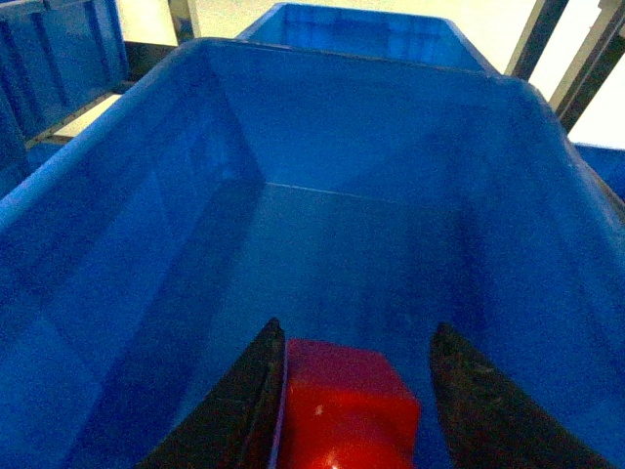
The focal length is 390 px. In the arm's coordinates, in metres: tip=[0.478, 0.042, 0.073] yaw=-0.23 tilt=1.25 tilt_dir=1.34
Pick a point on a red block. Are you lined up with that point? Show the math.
Red block: at (348, 405)
Spot straight below the gripper: (349, 342)
Error right in the picture: about -0.002 m
Error up in the picture: about -0.021 m
Picture right, in the arm's axes = (cos(yaw), sin(yaw)) = (cos(-0.23), sin(-0.23)) = (0.974, -0.228)
Picture up, in the arm's axes = (-sin(yaw), cos(yaw)) = (0.228, 0.974)
Move = error right * picture right + error up * picture up = -0.002 * (0.974, -0.228) + (-0.021) * (0.228, 0.974) = (-0.007, -0.020) m
Target = tip + move = (0.478, 0.042) + (-0.007, -0.020) = (0.471, 0.022) m
Distance to move = sqrt((-0.007)^2 + (-0.020)^2) = 0.021 m
Lined up (within 0.02 m)? 0.021 >= 0.02, so no
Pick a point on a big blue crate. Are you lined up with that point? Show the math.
Big blue crate: at (147, 195)
Spot straight below the gripper: (349, 342)
Error right in the picture: about -0.137 m
Error up in the picture: about 0.171 m
Picture right, in the arm's axes = (cos(yaw), sin(yaw)) = (cos(-0.23), sin(-0.23)) = (0.974, -0.228)
Picture up, in the arm's axes = (-sin(yaw), cos(yaw)) = (0.228, 0.974)
Move = error right * picture right + error up * picture up = -0.137 * (0.974, -0.228) + 0.171 * (0.228, 0.974) = (-0.094, 0.198) m
Target = tip + move = (0.478, 0.042) + (-0.094, 0.198) = (0.384, 0.240) m
Distance to move = sqrt((-0.094)^2 + 0.198^2) = 0.219 m
Lined up (within 0.02 m)? 0.219 >= 0.02, so no
